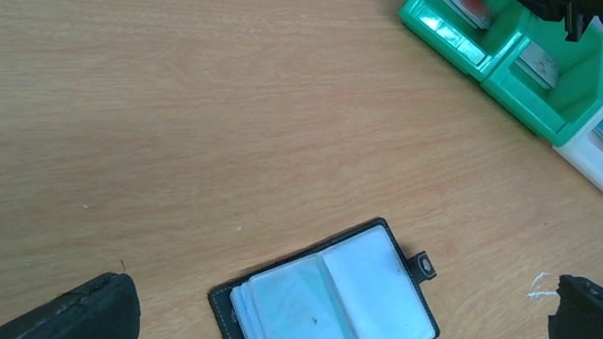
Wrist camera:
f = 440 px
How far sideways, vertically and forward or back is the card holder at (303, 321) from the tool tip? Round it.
3 cm to the left / 17 cm down / 14 cm forward.
